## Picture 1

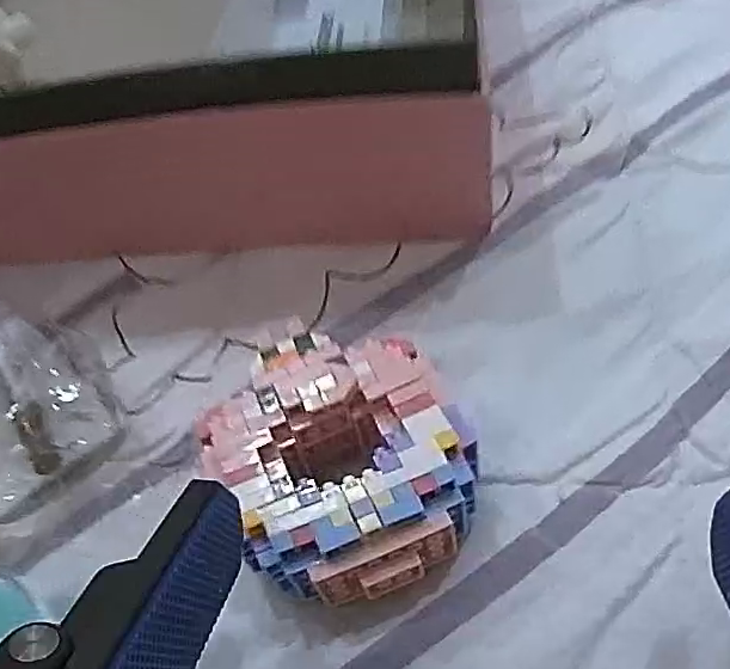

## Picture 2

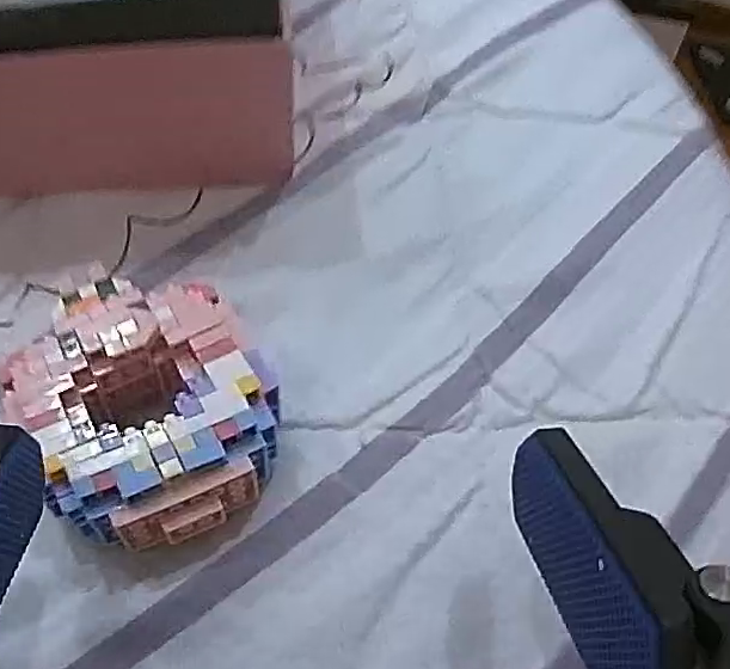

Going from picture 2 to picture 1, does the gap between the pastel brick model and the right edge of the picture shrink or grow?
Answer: shrink
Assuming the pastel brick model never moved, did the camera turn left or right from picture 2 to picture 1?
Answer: left
